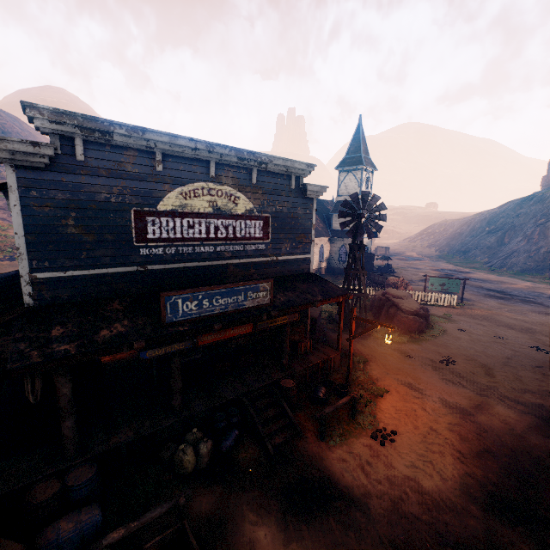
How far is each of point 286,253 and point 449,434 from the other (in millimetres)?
8437

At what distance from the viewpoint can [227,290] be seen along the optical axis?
7.98 meters

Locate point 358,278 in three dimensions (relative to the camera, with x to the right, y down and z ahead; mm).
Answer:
(5375, 193, 17641)

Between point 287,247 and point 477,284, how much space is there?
31.1 metres

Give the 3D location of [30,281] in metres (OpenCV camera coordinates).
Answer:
(-6.01, 0.16, 6.76)

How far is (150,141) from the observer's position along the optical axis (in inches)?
305

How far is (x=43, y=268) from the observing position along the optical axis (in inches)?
272

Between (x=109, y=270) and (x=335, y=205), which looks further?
(x=335, y=205)

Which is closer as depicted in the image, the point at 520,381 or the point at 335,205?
the point at 520,381

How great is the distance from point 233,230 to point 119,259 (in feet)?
12.6

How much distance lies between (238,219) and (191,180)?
82.6 inches

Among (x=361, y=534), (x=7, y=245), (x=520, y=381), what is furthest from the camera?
(x=7, y=245)

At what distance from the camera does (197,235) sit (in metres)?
9.23

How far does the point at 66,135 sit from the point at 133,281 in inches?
157

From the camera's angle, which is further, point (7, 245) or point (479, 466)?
point (7, 245)

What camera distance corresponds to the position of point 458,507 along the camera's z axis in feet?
21.4

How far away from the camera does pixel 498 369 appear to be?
12883 millimetres

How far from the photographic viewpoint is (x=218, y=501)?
6.51 meters

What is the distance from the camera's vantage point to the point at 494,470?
754 centimetres

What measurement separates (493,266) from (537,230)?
30.3 ft

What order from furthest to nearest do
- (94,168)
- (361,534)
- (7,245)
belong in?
(7,245) > (94,168) > (361,534)

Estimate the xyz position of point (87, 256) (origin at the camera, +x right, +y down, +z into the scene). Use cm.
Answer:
(-506, -50, 741)

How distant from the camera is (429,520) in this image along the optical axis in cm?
621
